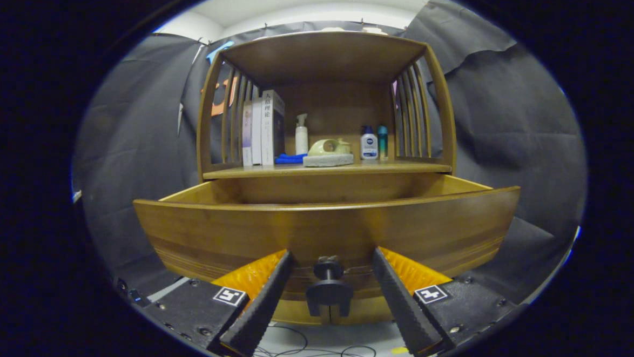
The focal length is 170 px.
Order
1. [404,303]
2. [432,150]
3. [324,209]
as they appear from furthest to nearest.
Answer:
1. [432,150]
2. [324,209]
3. [404,303]

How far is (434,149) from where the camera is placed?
0.906 m

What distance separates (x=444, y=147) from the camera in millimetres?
308

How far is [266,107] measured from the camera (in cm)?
48.0

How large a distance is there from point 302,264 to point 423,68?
143.3 centimetres

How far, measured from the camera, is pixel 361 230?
13.6 centimetres

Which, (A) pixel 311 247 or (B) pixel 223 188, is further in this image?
(B) pixel 223 188

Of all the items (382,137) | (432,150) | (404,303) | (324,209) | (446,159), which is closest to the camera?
(404,303)

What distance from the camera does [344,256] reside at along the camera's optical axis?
0.142 metres

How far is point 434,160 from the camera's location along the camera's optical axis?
35.6cm

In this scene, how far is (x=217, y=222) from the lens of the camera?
14.0cm

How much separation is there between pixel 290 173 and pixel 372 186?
0.192 m

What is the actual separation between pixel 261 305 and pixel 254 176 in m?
0.278

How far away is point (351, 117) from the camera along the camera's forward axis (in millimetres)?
631

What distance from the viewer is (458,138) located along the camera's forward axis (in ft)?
2.420

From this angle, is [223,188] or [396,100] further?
[396,100]

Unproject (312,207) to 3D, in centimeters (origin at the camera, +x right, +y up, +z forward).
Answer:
(-0.4, -2.6, 13.5)

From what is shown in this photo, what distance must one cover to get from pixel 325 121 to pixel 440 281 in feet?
2.175

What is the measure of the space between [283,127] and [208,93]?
1.190ft

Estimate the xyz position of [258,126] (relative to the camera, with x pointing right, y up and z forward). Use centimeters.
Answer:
(-18.3, 18.2, 49.2)

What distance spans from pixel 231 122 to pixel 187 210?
0.402m

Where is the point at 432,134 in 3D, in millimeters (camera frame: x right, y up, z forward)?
(735, 337, 901)
